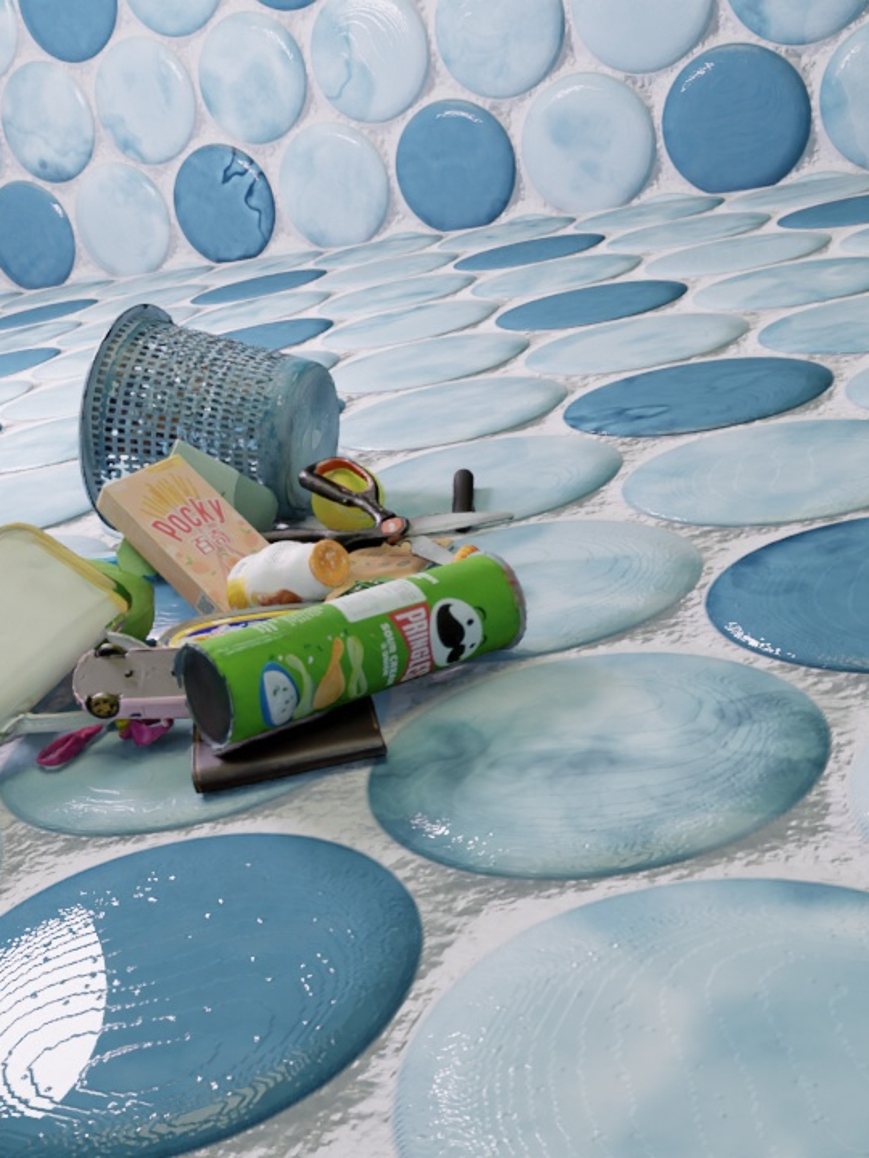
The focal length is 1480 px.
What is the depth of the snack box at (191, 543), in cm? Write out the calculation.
Edges: (107, 483), (229, 607)
Actual span across the line of sight ≈ 13.9 cm
Span in pixels = √((229 - 107)² + (607 - 483)²) = 174 px
Distance = focal length × actual span / span in pixels = 1480 × 13.9 / 174 = 118.2 cm
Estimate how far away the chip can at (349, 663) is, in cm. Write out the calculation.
Edges: (187, 703), (523, 599)
Actual span across the line of sight ≈ 23.1 cm
Span in pixels = √((523 - 187)² + (703 - 599)²) = 352 px
Distance = focal length × actual span / span in pixels = 1480 × 23.1 / 352 = 97.1 cm
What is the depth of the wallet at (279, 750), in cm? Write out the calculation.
Edges: (192, 763), (379, 728)
Actual span across the line of sight ≈ 12.3 cm
Span in pixels = √((379 - 192)² + (763 - 728)²) = 190 px
Distance = focal length × actual span / span in pixels = 1480 × 12.3 / 190 = 95.8 cm
